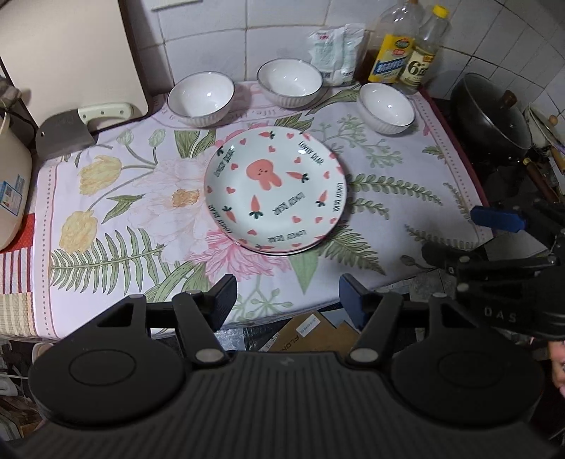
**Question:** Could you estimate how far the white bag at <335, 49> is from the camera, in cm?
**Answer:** That's 42.7 centimeters.

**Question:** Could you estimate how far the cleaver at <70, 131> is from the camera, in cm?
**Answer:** That's 36.0 centimeters.

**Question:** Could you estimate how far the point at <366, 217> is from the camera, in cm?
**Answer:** That's 40.6 centimeters.

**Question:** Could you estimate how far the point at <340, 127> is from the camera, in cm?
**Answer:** That's 46.5 centimeters.

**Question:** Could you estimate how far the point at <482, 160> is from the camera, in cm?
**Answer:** That's 50.8 centimeters.

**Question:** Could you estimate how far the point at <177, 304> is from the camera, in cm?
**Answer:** That's 9.0 centimeters.

